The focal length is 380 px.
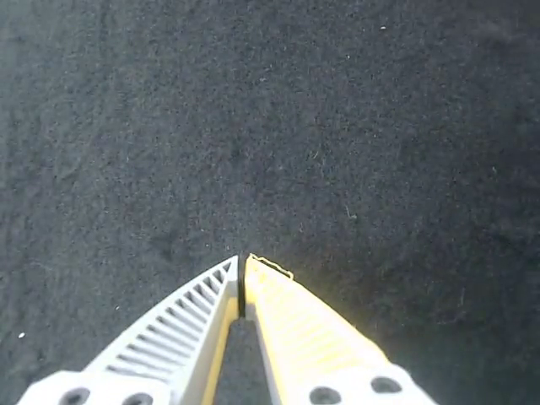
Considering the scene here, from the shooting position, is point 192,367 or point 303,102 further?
point 303,102

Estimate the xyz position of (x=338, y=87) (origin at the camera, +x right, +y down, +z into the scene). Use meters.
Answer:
(0.035, -0.049, 0.171)

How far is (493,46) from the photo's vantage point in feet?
0.54

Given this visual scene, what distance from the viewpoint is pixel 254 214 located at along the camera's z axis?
16.1 centimetres

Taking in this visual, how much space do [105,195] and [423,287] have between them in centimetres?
13.9

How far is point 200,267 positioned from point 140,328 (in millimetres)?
63

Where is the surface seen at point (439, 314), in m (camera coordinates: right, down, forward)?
(0.065, 0.042, 0.140)

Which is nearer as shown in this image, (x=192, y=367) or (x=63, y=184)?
(x=192, y=367)

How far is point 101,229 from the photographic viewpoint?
0.17 metres

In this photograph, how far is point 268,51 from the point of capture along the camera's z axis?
182mm

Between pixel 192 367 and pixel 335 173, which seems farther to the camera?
pixel 335 173

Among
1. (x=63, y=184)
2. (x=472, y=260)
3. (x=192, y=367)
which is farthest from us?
(x=63, y=184)

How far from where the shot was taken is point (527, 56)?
0.530 feet

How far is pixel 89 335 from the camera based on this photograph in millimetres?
157

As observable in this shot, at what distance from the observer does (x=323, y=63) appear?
176 millimetres

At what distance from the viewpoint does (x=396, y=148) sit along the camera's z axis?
0.522 feet

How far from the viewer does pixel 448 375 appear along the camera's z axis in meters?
0.13

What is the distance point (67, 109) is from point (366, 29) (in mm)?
149

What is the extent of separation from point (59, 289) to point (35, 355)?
27 mm

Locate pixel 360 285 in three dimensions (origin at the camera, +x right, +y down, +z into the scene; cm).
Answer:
(3.8, 3.3, 14.7)

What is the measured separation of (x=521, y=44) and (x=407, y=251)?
4.08 inches

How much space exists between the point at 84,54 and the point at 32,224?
0.09 m

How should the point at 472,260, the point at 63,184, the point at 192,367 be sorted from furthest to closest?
the point at 63,184 → the point at 472,260 → the point at 192,367
